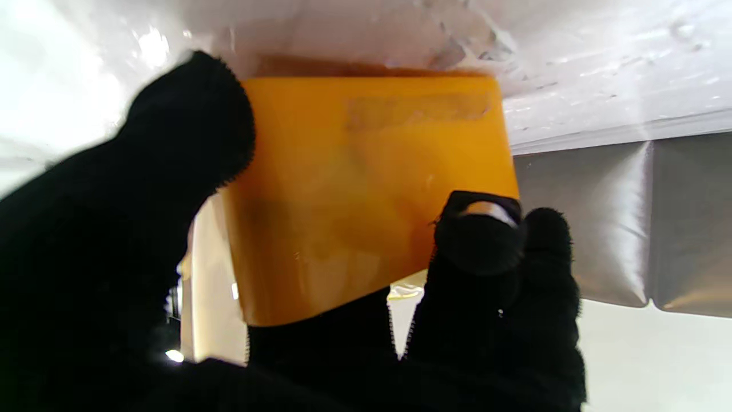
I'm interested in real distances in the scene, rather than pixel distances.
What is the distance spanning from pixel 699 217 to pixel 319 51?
44.5 centimetres

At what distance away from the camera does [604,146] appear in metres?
0.369

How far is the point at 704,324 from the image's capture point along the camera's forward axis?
331 mm

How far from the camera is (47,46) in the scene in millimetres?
79

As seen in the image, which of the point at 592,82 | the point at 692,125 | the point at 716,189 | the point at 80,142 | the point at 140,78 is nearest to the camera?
the point at 140,78

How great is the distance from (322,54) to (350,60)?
10mm

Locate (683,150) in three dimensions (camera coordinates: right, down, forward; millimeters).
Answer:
(349, -66, 333)

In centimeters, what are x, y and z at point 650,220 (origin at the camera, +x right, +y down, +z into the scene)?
(32.8, 1.0, 35.1)

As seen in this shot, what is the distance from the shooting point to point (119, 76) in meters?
0.101

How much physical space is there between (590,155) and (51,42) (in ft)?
1.535

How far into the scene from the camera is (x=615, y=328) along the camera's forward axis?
0.376 meters

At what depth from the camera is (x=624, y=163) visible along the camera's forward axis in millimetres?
361

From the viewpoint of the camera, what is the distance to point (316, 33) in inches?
3.23

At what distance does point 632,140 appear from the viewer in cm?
34.3

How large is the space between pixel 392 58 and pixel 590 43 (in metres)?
0.062

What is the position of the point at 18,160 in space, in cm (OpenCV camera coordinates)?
(-27.4, -4.0, 24.4)

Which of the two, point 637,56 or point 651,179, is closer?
point 637,56

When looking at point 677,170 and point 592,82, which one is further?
point 677,170

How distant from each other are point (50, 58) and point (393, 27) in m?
0.096

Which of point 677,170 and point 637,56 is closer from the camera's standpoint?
point 637,56

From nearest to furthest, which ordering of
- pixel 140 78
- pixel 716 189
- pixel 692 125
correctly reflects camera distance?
1. pixel 140 78
2. pixel 692 125
3. pixel 716 189

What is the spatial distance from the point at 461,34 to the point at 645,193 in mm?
397

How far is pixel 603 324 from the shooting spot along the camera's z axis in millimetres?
384
